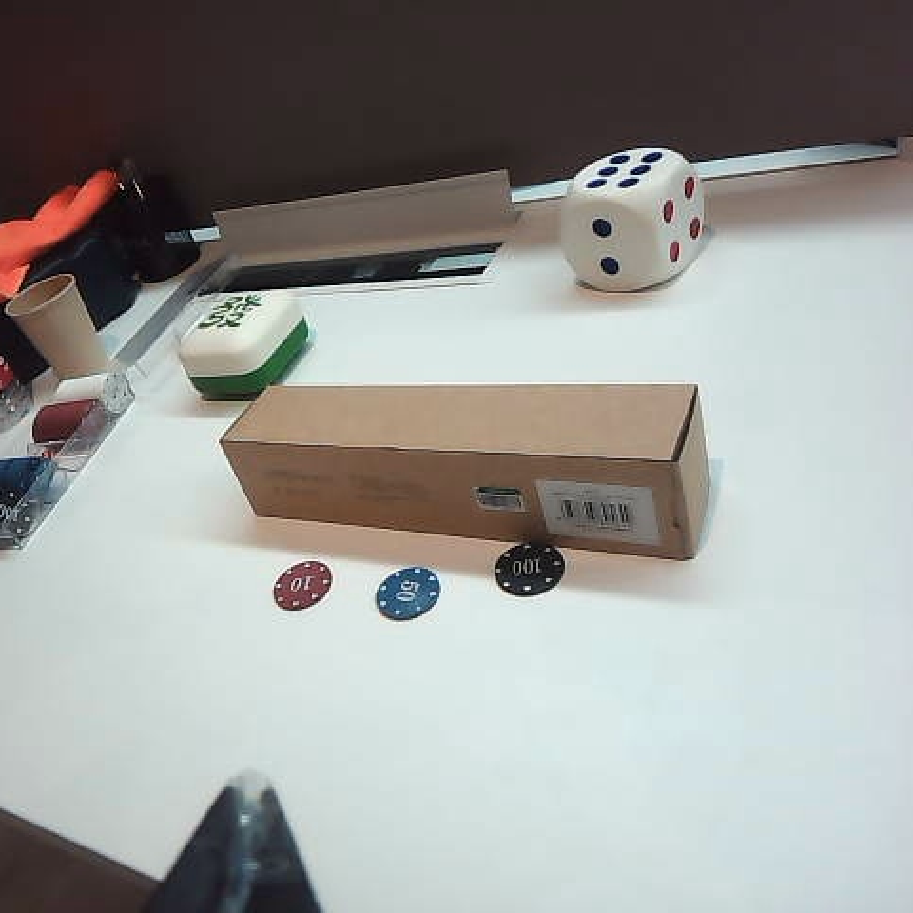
To slide the red chip seen at [303, 584] away from the black chip seen at [527, 569], which way do I push it, left or right, from the camera's view?
(a) right
(b) left
=> (b) left
If the black chip seen at [527, 569] were nudged slightly to the right from the camera's view, would the black chip seen at [527, 569] and the red chip seen at [303, 584] end up further apart or closer together?
(a) closer together
(b) further apart
=> (b) further apart
